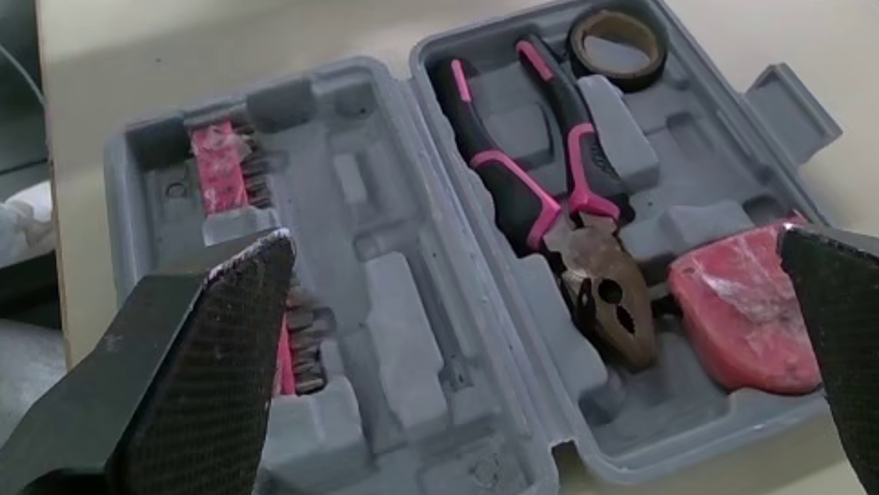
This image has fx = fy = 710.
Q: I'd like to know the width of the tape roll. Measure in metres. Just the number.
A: 0.043
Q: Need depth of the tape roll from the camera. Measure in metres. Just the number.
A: 0.327
